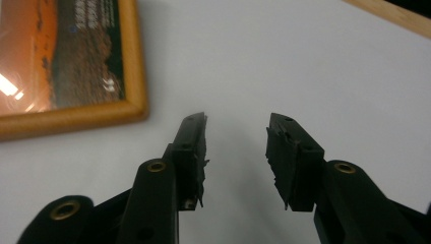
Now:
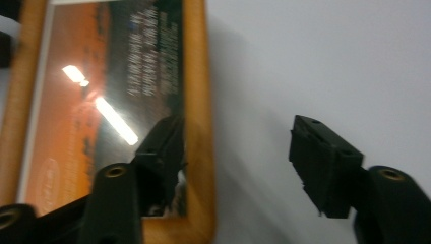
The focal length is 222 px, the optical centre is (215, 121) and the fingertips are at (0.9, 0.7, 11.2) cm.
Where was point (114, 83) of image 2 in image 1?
[64, 21]
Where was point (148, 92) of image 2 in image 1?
[93, 26]
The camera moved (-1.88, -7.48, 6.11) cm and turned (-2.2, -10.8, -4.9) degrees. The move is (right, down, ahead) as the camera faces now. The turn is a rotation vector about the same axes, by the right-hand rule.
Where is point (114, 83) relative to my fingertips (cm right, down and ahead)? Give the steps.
Same point in image 1: (64, 21)
Lens distortion: small
With the camera's turn undone = (64, 21) rotated by (2.2, 10.8, 4.9) degrees = (125, 11)
Disparity in y = 11 − 83 = -72 px
Pixels from centre = 11 − 121 = -110 px
Depth = (focal length × move down − pixels from centre × move ahead) ÷ disparity = (222 × (-7.48) − (-110) × 6.11) ÷ (-72) = (-1660.56 − (-672.1)) ÷ (-72) = -988.46 ÷ (-72) = 13.7 cm
Right of the camera = (x − centre x) × depth ÷ focal length = (114 − 215) × 13.7 ÷ 222 = -6.2 cm
Down from the camera = (y − centre y) × depth ÷ focal length = (83 − 121) × 13.7 ÷ 222 = -2.3 cm
From the fingertips = (right, down, depth) − fingertips = (-6.2, -2.3, 13.7) − (0.9, 0.7, 11.2) = (-7.1, -3.0, 2.5) cm
Would the fingertips close on that exact spot? no
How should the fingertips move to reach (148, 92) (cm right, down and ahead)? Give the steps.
Same point in image 1: (93, 26)
Lens distortion: small
With the camera's turn undone = (93, 26) rotated by (2.2, 10.8, 4.9) degrees = (149, 16)
Disparity in y = 16 − 92 = -76 px
Pixels from centre = 16 − 121 = -105 px
Depth = (focal length × move down − pixels from centre × move ahead) ÷ disparity = (222 × (-7.48) − (-105) × 6.11) ÷ (-76) = (-1660.56 − (-641.55)) ÷ (-76) = -1019.01 ÷ (-76) = 13.4 cm
Right of the camera = (x − centre x) × depth ÷ focal length = (148 − 215) × 13.4 ÷ 222 = -4.0 cm
Down from the camera = (y − centre y) × depth ÷ focal length = (92 − 121) × 13.4 ÷ 222 = -1.8 cm
From the fingertips = (right, down, depth) − fingertips = (-4.0, -1.8, 13.4) − (0.9, 0.7, 11.2) = (-4.9, -2.5, 2.2) cm
Would the fingertips close on that exact spot? no
